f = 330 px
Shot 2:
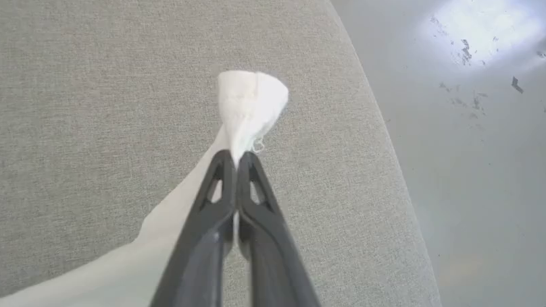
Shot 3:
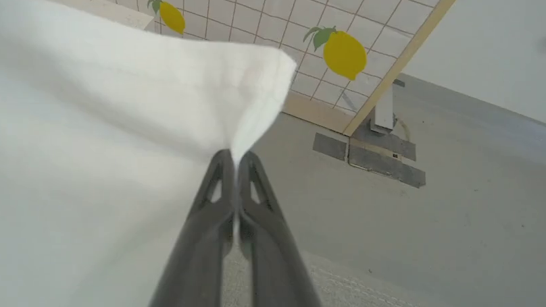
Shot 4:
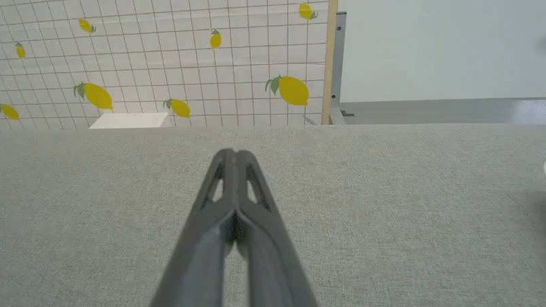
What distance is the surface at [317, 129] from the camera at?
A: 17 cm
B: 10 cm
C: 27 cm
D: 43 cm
D

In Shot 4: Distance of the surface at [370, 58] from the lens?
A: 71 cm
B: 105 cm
B

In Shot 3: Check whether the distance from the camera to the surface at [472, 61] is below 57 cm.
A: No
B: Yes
A

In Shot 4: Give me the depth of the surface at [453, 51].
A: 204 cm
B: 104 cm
B

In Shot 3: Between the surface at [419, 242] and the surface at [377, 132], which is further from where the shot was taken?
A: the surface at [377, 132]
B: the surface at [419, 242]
A

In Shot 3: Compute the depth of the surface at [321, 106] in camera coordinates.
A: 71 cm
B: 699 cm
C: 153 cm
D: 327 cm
A

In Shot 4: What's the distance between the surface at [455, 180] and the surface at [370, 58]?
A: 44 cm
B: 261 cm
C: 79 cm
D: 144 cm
C

